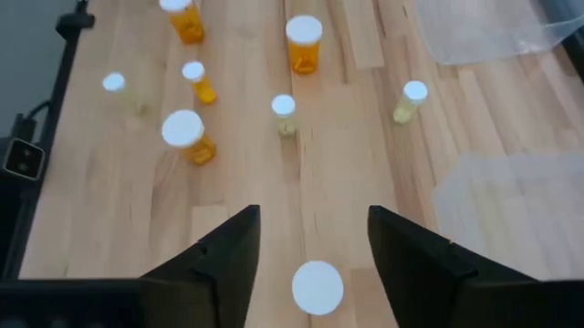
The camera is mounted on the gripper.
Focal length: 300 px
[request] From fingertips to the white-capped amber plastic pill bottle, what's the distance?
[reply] 6.9 in.
